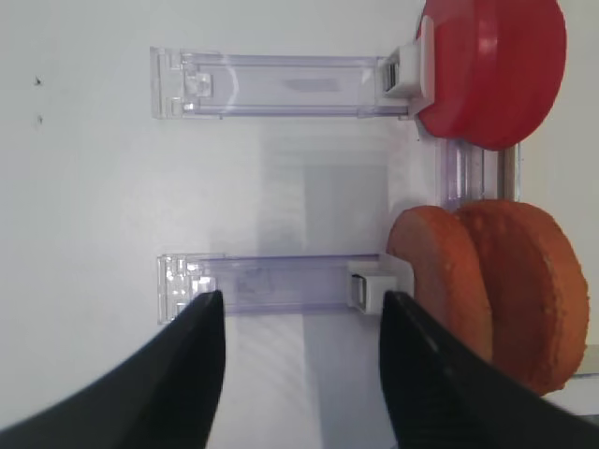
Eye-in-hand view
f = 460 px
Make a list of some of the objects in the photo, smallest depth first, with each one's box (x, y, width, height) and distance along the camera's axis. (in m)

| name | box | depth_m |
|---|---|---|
| orange round sponge | [387, 206, 105, 155] | 0.184 |
| orange round sponge | [457, 200, 133, 195] | 0.189 |
| red round object | [419, 0, 147, 150] | 0.204 |
| white plastic block | [382, 16, 53, 101] | 0.229 |
| white plastic block | [348, 254, 66, 61] | 0.230 |
| clear plastic rail | [151, 49, 258, 70] | 0.258 |

